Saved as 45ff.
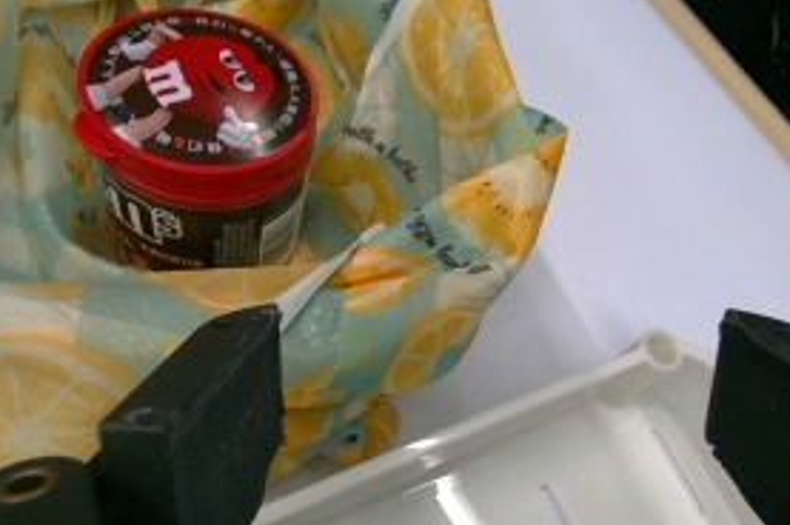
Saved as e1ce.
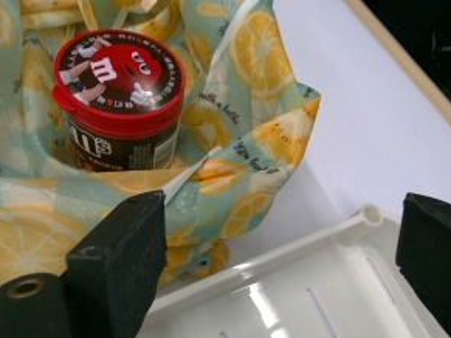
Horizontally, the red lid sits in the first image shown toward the left.
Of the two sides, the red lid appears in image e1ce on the left.
